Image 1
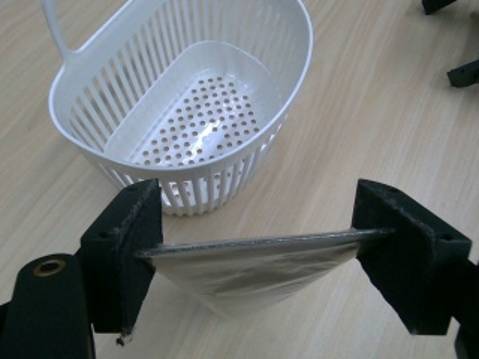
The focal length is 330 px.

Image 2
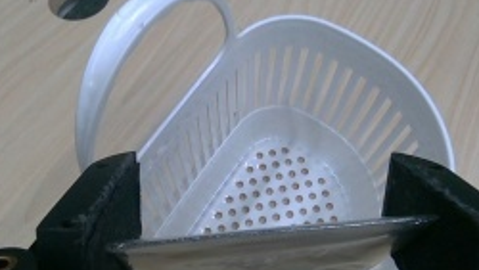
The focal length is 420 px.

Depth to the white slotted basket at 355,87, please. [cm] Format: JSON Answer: {"answer_cm": 21}
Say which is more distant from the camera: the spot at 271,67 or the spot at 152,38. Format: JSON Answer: {"answer": "spot at 152,38"}
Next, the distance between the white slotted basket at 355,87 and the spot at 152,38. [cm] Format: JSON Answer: {"answer_cm": 17}
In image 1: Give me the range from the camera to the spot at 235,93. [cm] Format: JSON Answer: {"answer_cm": 29}
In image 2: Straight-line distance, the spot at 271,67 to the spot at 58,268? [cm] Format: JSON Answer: {"answer_cm": 17}
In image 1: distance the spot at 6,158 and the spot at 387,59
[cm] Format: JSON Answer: {"answer_cm": 35}
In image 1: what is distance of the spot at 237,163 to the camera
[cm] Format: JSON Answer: {"answer_cm": 17}
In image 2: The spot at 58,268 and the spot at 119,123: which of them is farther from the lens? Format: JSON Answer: {"answer": "spot at 119,123"}
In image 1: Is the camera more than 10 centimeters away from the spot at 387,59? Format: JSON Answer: {"answer": true}
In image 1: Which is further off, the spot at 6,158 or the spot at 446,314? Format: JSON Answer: {"answer": "spot at 6,158"}
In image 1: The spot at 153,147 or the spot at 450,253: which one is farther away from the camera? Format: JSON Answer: {"answer": "spot at 153,147"}
